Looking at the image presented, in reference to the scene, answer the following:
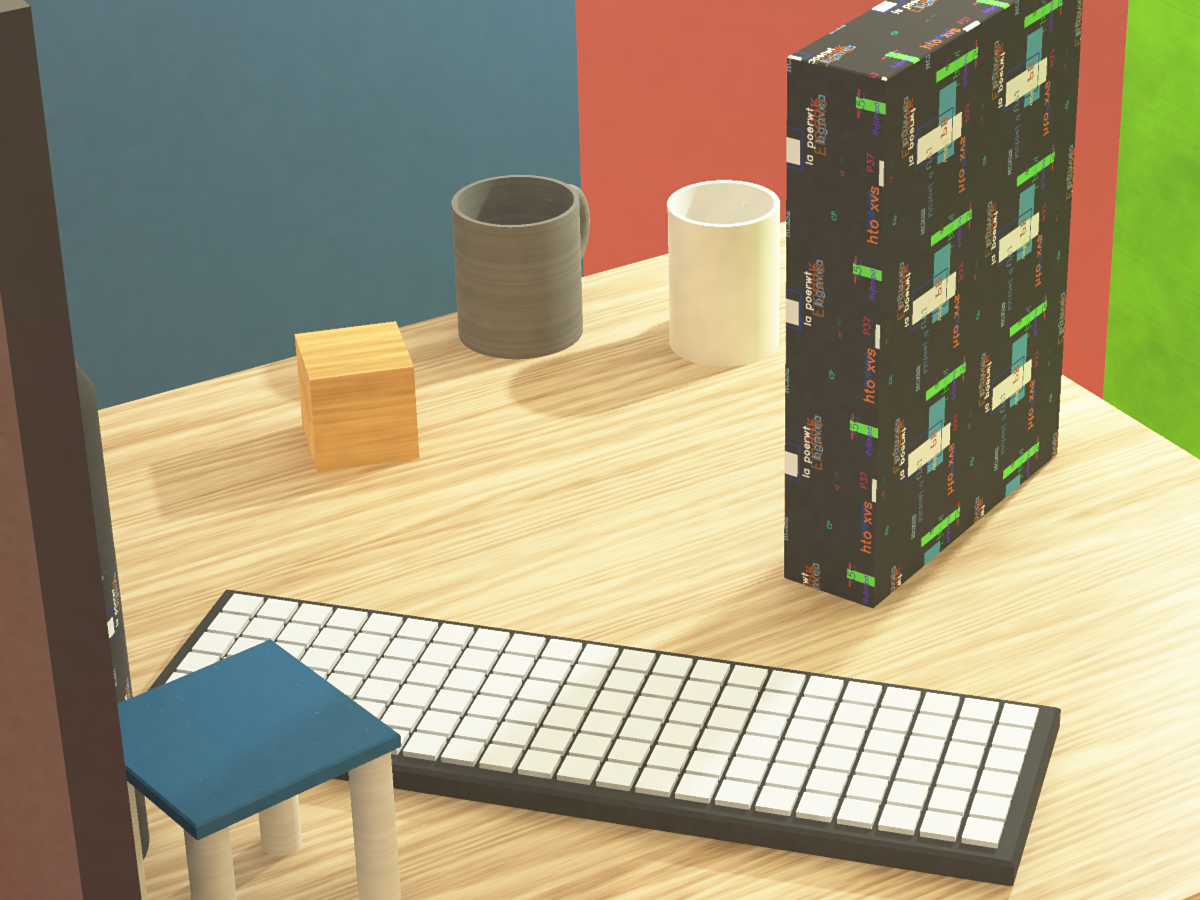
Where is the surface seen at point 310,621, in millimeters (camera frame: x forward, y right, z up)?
(1495, -146, -87)

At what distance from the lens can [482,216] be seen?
180.8 cm

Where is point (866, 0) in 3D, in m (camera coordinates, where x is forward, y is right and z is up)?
(4.628, 0.417, 0.703)

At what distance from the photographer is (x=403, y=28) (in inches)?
83.27

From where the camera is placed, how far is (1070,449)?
1667 mm

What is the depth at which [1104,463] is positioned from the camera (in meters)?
1.652

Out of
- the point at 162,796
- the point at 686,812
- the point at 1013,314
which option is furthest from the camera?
the point at 1013,314

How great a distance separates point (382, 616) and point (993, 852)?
351 millimetres

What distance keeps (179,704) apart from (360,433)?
0.404m

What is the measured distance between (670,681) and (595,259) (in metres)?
2.409

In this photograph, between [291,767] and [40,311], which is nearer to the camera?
[40,311]

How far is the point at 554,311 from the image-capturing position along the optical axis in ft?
5.820

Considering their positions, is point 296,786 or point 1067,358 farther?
point 1067,358

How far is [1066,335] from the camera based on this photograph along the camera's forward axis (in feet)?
11.803

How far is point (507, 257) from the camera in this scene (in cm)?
174.9

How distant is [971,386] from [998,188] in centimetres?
10.7

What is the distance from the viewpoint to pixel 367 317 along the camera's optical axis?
220.1 cm
